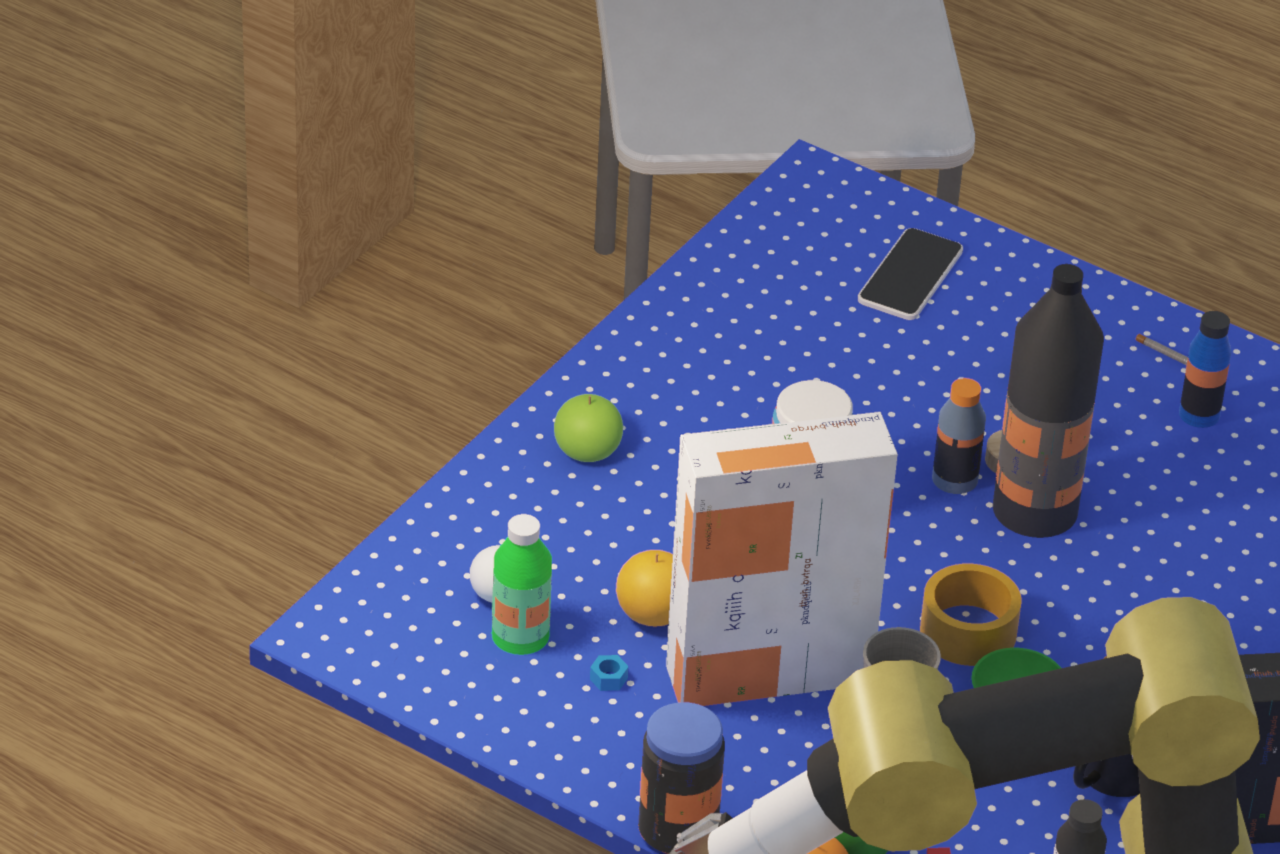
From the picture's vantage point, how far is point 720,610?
3960mm

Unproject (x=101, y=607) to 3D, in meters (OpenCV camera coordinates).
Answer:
(-0.653, 0.219, 5.058)

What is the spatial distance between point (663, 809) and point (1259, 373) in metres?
0.97

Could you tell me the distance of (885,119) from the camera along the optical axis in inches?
200.73

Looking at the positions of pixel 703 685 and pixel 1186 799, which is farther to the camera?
pixel 703 685

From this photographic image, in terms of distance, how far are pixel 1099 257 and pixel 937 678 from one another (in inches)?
86.45

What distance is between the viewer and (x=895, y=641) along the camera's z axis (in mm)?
3994

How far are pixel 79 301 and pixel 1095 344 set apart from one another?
1.83 meters

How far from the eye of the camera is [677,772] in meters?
3.81

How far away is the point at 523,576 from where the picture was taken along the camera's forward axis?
4.02 meters

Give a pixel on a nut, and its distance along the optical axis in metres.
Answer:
(609,666), 4.067 metres

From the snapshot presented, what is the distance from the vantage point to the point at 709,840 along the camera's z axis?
3601 mm

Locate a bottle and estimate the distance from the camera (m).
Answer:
(521, 589), 4.027 m

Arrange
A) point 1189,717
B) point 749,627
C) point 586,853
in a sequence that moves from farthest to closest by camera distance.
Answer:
point 586,853, point 749,627, point 1189,717

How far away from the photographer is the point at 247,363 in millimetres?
5411

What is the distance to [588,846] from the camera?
4.79 m

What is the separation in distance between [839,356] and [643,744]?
0.74 metres

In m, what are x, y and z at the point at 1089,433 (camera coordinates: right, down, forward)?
(0.451, 0.007, 4.189)

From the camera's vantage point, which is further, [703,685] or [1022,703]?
[703,685]
